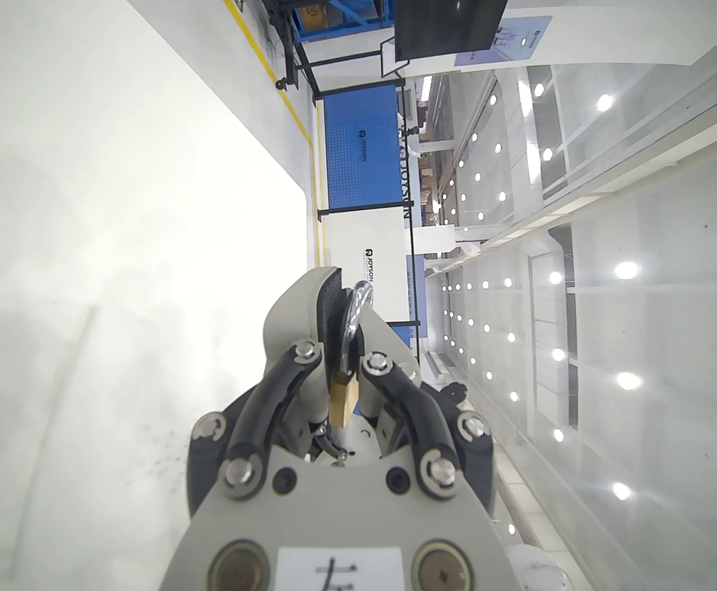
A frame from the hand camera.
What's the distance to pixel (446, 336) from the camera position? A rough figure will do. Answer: 787 centimetres
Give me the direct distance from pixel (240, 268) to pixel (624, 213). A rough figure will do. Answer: 564 centimetres
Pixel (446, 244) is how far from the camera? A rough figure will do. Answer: 659 centimetres
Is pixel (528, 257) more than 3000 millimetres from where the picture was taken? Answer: Yes
